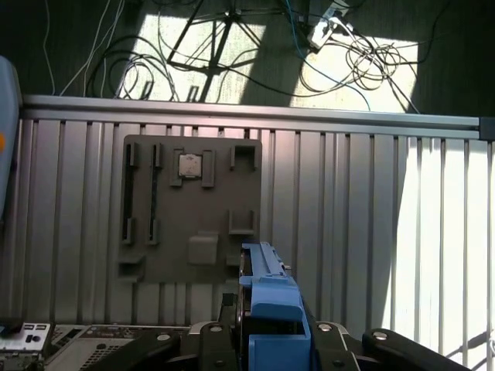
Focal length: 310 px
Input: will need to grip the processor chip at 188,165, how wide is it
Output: 1.3 inches
